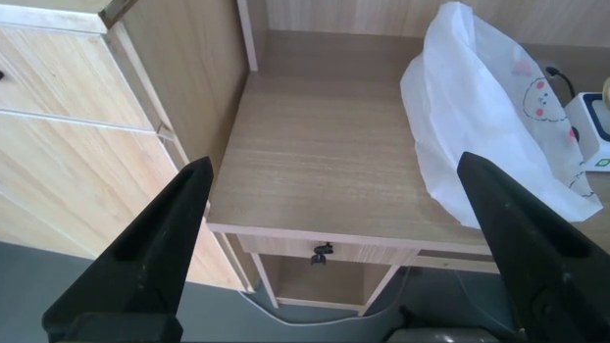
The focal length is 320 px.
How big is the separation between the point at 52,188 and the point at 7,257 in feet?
2.833

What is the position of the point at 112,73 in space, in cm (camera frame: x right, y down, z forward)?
(-18.8, -9.5, 31.8)

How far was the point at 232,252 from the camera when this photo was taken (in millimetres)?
745

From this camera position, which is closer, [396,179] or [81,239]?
[396,179]

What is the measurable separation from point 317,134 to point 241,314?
0.739 m

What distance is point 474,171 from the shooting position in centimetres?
12.1

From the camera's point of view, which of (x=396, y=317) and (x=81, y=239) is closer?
(x=81, y=239)

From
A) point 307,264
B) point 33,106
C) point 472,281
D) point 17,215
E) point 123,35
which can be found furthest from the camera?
point 472,281

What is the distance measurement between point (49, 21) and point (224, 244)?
1.641 feet

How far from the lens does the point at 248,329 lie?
99.1 centimetres

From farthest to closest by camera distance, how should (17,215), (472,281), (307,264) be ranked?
(472,281), (307,264), (17,215)

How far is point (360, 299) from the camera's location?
0.930 meters

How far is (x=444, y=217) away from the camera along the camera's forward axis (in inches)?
17.45

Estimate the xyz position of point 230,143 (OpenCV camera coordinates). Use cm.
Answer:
(-11.7, -4.3, 51.5)

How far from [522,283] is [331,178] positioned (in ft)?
1.268

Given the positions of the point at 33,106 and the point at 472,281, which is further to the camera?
the point at 472,281

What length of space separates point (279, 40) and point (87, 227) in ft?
1.931

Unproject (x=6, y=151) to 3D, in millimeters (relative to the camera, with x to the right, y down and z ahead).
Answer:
(-448, -30, 485)

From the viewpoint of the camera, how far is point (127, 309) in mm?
70

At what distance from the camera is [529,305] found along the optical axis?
8.9 centimetres

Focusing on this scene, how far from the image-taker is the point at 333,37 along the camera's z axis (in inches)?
26.93

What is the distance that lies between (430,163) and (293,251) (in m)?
0.245

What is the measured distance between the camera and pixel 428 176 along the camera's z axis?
1.479 feet
